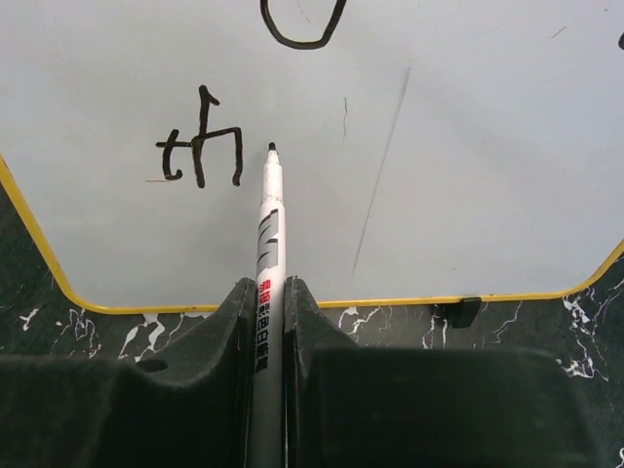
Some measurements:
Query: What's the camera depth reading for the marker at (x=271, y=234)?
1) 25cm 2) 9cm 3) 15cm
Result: 3) 15cm
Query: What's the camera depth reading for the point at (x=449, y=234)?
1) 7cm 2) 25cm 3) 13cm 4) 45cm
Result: 2) 25cm
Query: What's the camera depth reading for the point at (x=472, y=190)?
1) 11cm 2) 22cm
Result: 2) 22cm
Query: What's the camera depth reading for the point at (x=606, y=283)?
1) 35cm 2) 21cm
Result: 1) 35cm
